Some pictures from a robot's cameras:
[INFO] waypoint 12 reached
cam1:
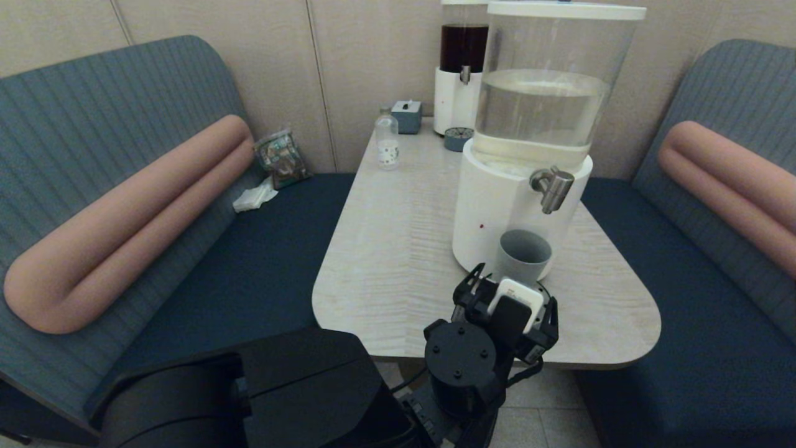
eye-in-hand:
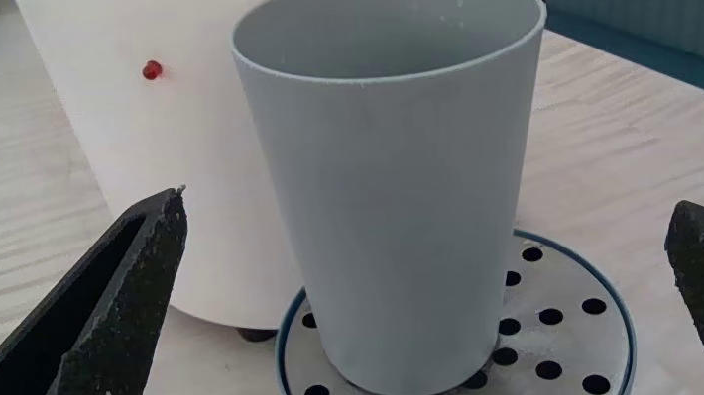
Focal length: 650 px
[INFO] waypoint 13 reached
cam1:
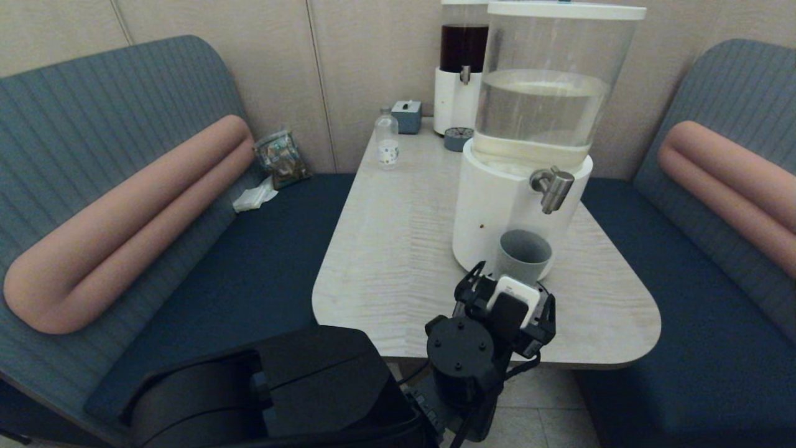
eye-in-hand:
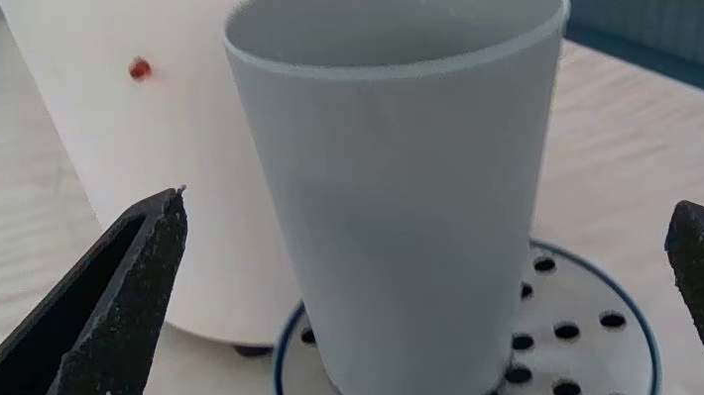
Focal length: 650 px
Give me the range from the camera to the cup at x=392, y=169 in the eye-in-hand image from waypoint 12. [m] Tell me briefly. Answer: Roughly 0.147 meters from the viewpoint.
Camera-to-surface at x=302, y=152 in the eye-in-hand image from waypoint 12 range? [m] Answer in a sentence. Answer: I'd estimate 0.151 meters.
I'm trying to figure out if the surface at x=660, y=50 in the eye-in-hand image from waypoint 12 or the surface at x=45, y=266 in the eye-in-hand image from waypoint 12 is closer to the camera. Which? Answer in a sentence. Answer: The surface at x=45, y=266 in the eye-in-hand image from waypoint 12 is closer to the camera.
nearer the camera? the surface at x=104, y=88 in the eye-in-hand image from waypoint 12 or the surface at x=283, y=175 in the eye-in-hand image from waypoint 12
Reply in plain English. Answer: The surface at x=283, y=175 in the eye-in-hand image from waypoint 12, it seems.
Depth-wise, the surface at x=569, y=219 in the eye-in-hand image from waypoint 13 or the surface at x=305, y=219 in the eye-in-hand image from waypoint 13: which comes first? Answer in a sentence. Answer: That's the surface at x=305, y=219 in the eye-in-hand image from waypoint 13.
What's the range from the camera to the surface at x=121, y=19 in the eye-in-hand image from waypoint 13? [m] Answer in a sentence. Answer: It's 0.199 meters away.
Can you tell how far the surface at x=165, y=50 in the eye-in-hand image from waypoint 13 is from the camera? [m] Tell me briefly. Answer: Around 0.200 meters.
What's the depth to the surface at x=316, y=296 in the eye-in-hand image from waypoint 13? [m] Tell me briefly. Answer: Somewhere near 0.171 meters.
